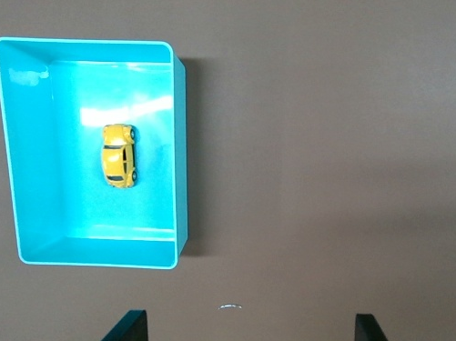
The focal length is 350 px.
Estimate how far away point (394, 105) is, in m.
0.57
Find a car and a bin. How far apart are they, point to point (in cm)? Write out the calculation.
Car: pixel (118, 155), depth ≈ 55.8 cm
Bin: pixel (181, 151), depth ≈ 55.3 cm
Difference in the image plane ≈ 10.2 cm
Depth difference = 55.8 - 55.3 = 0.5 cm
Total distance = √(difference in the image plane² + depth difference²) = √(10.2² + 0.5²) = 10.2 cm
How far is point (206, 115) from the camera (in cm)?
58.1
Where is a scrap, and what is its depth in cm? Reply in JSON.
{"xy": [230, 305], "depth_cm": 64.9}
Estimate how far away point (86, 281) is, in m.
0.64
